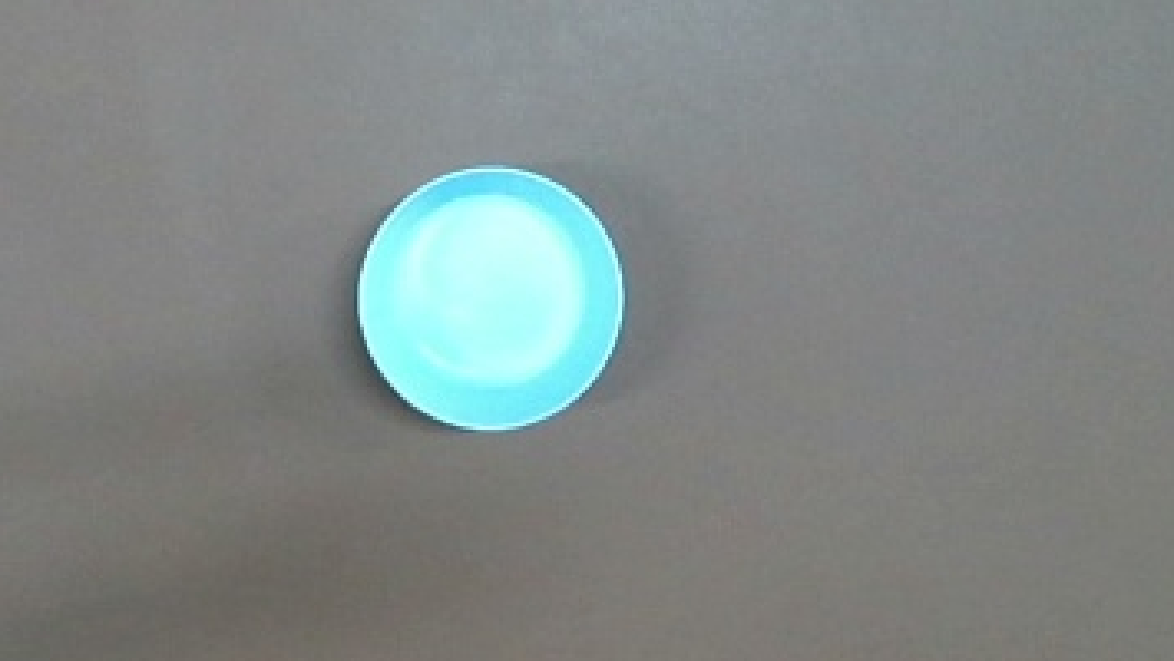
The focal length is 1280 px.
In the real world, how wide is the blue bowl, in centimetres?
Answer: Approx. 12.6 cm.
